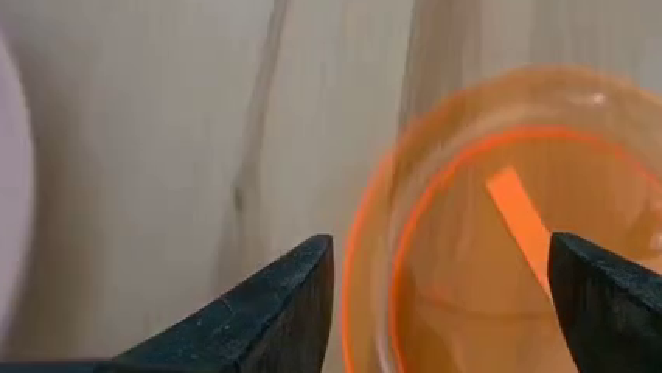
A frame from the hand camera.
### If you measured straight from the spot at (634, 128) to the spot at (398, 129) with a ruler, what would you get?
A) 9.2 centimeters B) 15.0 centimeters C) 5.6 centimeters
A

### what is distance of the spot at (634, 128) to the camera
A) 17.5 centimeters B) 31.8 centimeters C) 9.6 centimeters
A

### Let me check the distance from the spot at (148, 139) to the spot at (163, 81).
1.8 centimeters.

